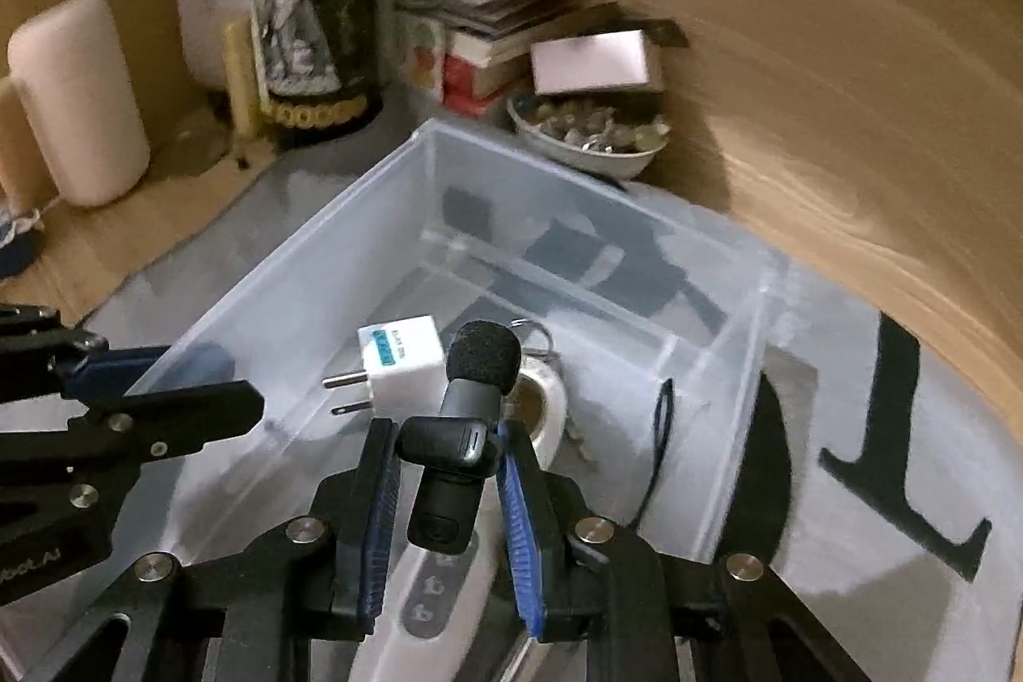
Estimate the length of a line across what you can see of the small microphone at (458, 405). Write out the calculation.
Physical size ≈ 6.0 cm
Endpoints: (427, 548), (477, 321)
Size in pixels = √((477 - 427)² + (548 - 321)²) = 232 px
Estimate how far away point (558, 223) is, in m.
0.211
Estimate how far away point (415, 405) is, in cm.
18.5
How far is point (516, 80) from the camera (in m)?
0.302
